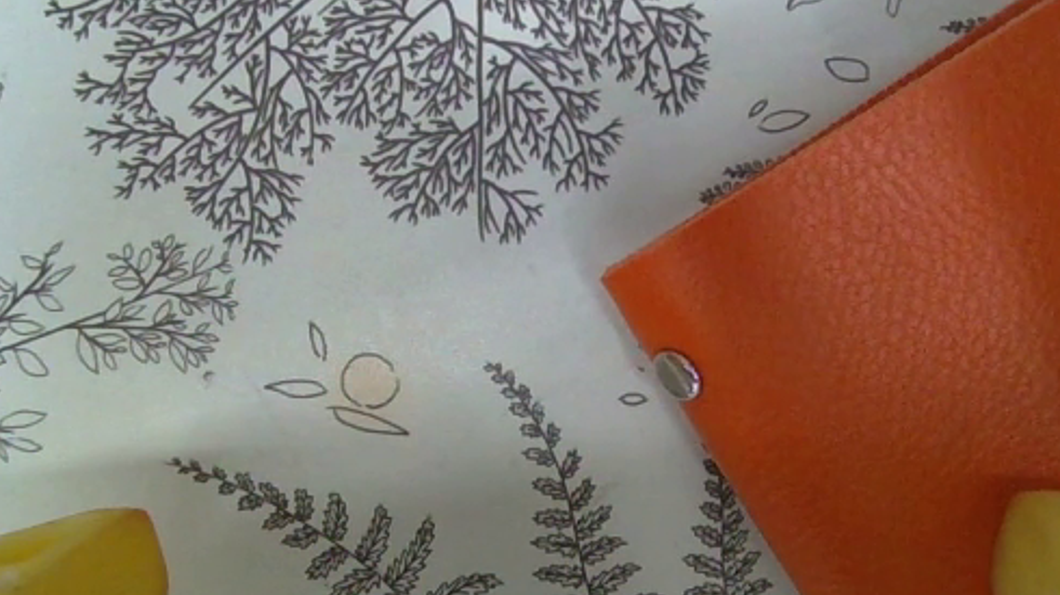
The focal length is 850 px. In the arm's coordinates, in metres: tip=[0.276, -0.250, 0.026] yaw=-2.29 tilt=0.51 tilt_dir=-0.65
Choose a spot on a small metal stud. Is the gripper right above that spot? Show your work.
Small metal stud: pixel (678, 375)
Spot straight below the gripper: (582, 512)
Gap right in the picture ≈ 0.011 m
Gap up in the picture ≈ 0.018 m
Picture right, in the arm's axes = (cos(yaw), sin(yaw)) = (cos(-2.29), sin(-2.29)) = (-0.659, -0.752)
Picture up, in the arm's axes = (-sin(yaw), cos(yaw)) = (0.752, -0.659)
Move = gap right · picture right + gap up · picture up = 0.011 · (-0.659, -0.752) + 0.018 · (0.752, -0.659) = (0.006, -0.020) m
New position = tip + move = (0.276, -0.250) + (0.006, -0.020) = (0.282, -0.270) m
Length of the move = √(0.006² + (-0.020)²) = 0.021 m
Lined up (within 0.02 m)? 0.021 ≥ 0.02, so no
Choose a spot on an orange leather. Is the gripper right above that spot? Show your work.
Orange leather: pixel (976, 299)
Spot straight below the gripper: (582, 512)
Gap right in the picture ≈ 0.044 m
Gap up in the picture ≈ 0.026 m
Picture right, in the arm's axes = (cos(yaw), sin(yaw)) = (cos(-2.29), sin(-2.29)) = (-0.659, -0.752)
Picture up, in the arm's axes = (-sin(yaw), cos(yaw)) = (0.752, -0.659)
Move = gap right · picture right + gap up · picture up = 0.044 · (-0.659, -0.752) + 0.026 · (0.752, -0.659) = (-0.009, -0.050) m
New position = tip + move = (0.276, -0.250) + (-0.009, -0.050) = (0.267, -0.300) m
Length of the move = √((-0.009)² + (-0.050)²) = 0.051 m
Lined up (within 0.02 m)? 0.051 ≥ 0.02, so no
